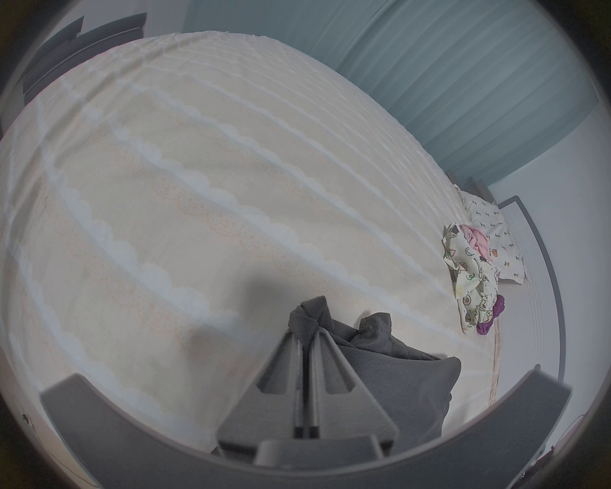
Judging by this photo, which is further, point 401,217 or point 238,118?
point 401,217

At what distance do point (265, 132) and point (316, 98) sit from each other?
0.237m

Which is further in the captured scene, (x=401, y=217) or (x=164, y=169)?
(x=401, y=217)

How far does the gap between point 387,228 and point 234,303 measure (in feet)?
0.675

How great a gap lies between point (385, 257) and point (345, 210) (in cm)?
7.6

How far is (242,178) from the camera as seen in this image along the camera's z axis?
0.136 metres

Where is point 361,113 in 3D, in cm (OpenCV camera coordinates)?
(17.2, -39.8, 40.5)

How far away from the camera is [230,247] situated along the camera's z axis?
11.2cm

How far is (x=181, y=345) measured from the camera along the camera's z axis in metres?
0.075

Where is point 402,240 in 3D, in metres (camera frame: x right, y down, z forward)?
(0.146, -0.006, 0.225)

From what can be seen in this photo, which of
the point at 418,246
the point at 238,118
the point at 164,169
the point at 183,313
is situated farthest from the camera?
the point at 418,246

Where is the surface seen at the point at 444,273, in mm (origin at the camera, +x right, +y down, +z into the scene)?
(284, 60, 273)

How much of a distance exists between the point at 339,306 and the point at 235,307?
8.4 centimetres

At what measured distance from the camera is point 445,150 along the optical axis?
0.983 meters

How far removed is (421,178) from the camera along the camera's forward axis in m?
0.435

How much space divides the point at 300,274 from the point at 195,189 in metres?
0.109

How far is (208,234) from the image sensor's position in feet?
0.353

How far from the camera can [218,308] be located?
0.311ft

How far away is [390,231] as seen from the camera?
216 millimetres

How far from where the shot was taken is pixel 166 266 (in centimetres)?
8.7

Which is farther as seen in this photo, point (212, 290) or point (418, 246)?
point (418, 246)

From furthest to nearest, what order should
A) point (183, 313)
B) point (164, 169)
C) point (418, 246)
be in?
point (418, 246)
point (164, 169)
point (183, 313)

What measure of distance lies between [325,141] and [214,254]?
0.729 ft
